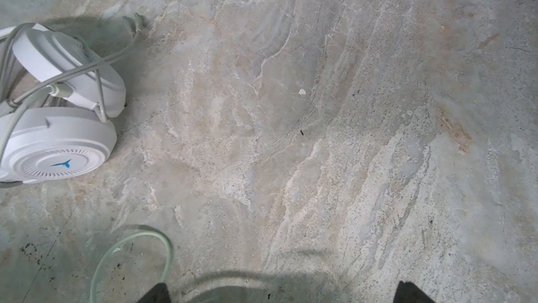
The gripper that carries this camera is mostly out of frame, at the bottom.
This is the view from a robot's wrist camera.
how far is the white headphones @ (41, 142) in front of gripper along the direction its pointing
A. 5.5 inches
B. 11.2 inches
A
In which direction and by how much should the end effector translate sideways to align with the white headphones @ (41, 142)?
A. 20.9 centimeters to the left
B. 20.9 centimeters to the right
A
